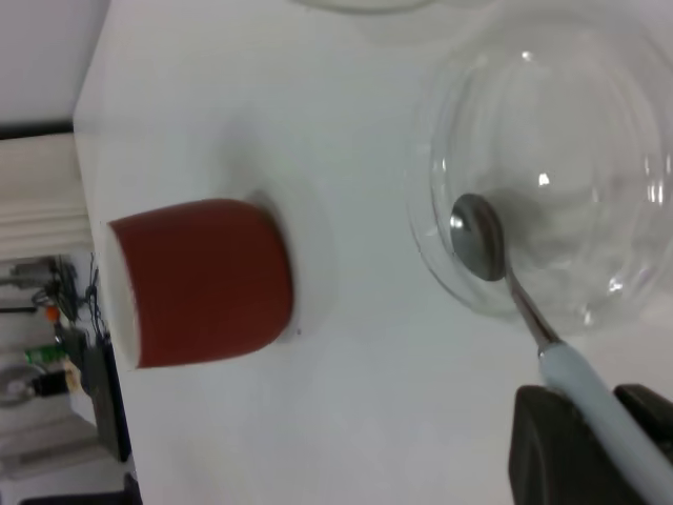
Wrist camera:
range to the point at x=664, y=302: 167 mm
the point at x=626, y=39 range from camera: 162 mm
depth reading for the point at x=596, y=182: 176 mm
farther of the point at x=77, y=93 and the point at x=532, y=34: the point at x=77, y=93
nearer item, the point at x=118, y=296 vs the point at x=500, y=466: the point at x=500, y=466
